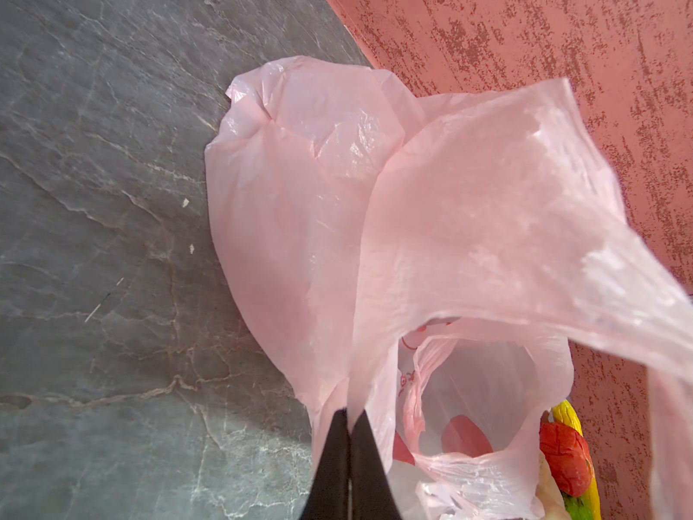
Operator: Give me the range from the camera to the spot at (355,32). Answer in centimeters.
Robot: Roughly 42.9 cm.
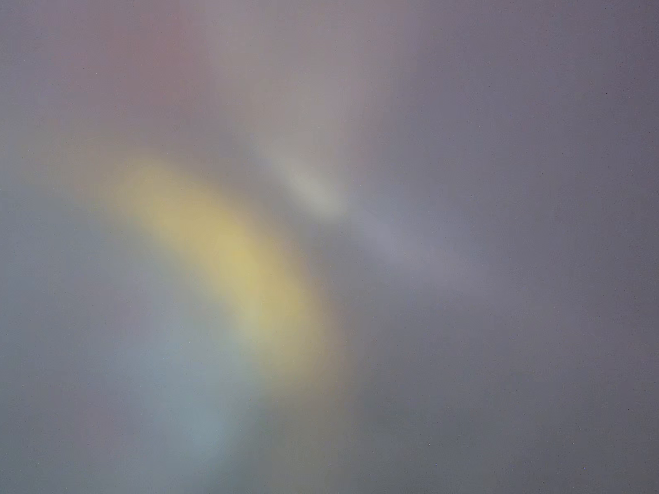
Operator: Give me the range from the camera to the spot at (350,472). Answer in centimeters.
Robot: Roughly 5.5 cm.
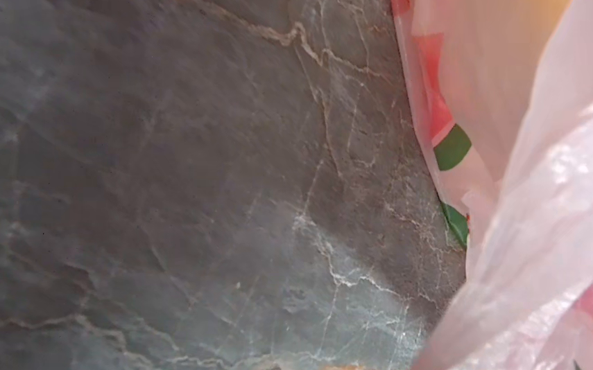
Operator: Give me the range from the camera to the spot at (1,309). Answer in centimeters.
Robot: Roughly 11.0 cm.
